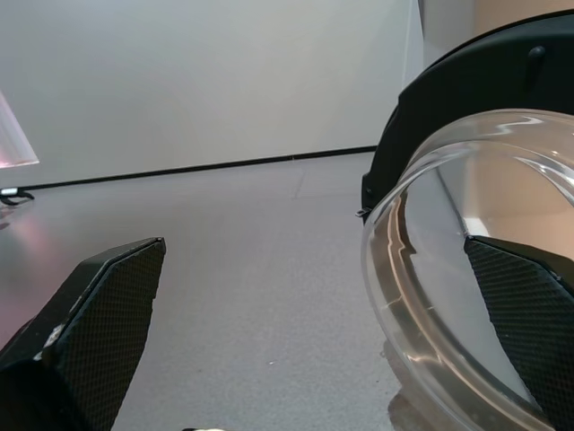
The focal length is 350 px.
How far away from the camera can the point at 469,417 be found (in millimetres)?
306

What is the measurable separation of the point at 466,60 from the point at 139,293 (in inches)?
10.44

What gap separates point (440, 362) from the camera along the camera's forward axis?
1.036ft

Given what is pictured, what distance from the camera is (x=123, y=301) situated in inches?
3.18

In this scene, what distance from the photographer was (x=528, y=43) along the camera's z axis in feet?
0.697

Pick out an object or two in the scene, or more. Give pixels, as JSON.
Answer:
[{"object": "glass porthole door", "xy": [467, 269]}]

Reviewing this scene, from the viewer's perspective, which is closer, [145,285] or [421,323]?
[145,285]

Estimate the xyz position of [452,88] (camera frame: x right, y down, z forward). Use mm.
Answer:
(127, -97, 267)

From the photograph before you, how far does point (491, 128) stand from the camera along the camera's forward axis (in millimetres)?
247

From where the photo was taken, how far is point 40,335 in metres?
0.060

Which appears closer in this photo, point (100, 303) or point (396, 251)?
point (100, 303)

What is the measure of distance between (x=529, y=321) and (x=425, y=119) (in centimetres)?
25.2

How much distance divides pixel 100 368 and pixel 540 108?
26.5cm

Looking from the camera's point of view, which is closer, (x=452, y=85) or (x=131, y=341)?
(x=131, y=341)

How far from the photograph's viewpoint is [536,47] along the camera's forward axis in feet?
0.687

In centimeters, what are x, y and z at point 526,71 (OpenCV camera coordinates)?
(15.1, -9.0, 21.8)

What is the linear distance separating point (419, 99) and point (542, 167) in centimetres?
11.0

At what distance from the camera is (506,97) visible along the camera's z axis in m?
0.234
